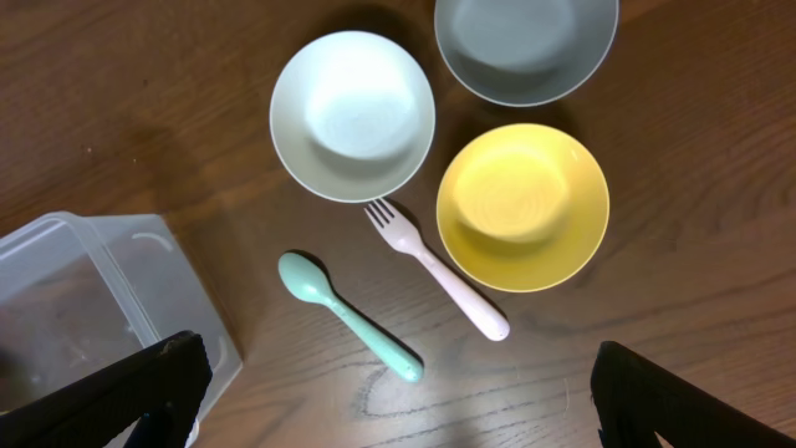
Q: The yellow bowl near (524,188) less wide than 300 mm? (yes/no)
A: yes
Q: Tell me the distance between the grey bowl near (524,47) and the white plastic fork near (396,229).
A: roughly 173 mm
